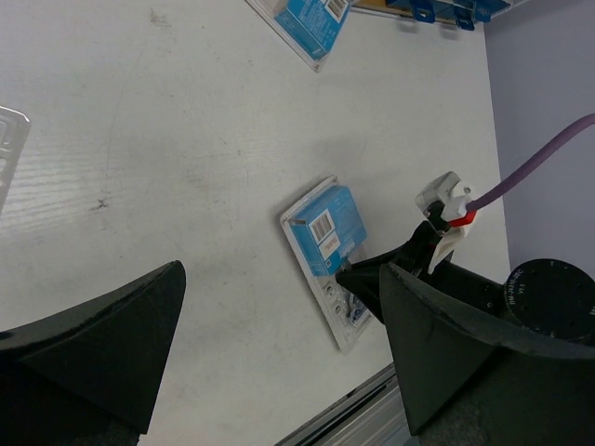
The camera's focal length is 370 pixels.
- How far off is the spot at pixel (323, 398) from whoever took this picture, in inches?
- Looks like 17.1 inches.
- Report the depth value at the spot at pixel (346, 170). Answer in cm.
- Somewhere near 45.8 centimeters.
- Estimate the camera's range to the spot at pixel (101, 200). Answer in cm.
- 29.3 centimeters, roughly.
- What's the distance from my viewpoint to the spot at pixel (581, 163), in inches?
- Around 25.9 inches.
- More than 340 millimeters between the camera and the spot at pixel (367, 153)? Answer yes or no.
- Yes
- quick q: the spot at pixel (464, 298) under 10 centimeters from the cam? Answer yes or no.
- No
